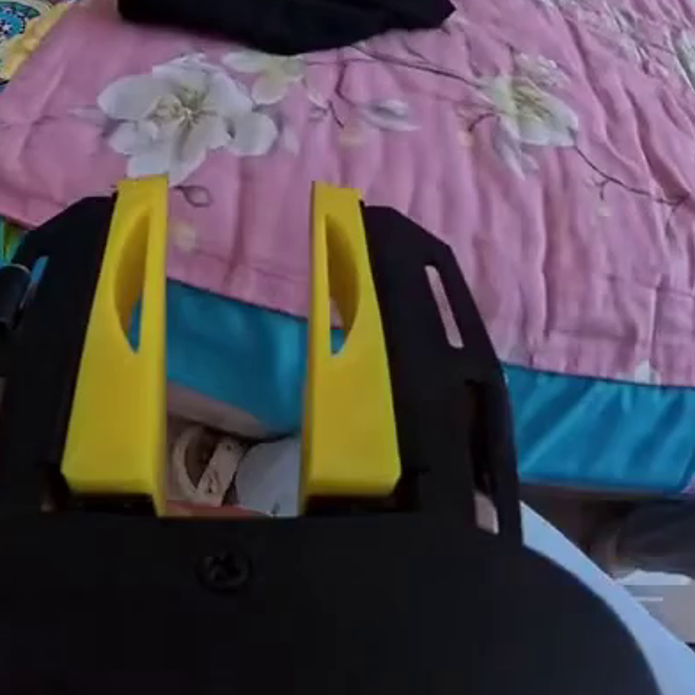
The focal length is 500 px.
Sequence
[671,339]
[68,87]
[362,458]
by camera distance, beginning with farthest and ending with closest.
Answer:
[671,339] > [68,87] > [362,458]

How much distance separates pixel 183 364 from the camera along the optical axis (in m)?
0.363

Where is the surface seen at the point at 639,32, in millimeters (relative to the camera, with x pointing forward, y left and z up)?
(572, -453, 403)

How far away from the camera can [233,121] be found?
34.2 cm

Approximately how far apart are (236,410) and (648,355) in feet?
1.080

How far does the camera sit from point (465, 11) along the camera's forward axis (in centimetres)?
46.6

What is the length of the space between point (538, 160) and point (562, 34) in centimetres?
25.0

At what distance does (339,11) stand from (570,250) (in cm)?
28.8

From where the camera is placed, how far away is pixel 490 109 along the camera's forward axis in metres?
0.416

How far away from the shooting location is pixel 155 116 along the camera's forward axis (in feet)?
1.082

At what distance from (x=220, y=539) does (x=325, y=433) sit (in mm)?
23

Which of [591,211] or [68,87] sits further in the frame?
[591,211]

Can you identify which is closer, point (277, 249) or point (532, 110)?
point (277, 249)

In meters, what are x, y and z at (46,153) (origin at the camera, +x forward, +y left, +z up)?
(0.307, 0.224, 0.134)

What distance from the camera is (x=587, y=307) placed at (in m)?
0.378

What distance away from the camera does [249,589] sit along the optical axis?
0.183ft

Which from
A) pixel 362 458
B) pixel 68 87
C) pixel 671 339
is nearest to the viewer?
pixel 362 458

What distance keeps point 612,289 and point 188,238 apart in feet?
1.089

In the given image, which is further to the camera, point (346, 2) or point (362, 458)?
point (346, 2)

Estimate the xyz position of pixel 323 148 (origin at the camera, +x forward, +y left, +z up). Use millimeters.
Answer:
(358, 15, 149)

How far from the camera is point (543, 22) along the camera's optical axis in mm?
507

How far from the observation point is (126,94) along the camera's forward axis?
1.083 feet

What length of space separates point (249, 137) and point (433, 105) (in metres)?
0.171
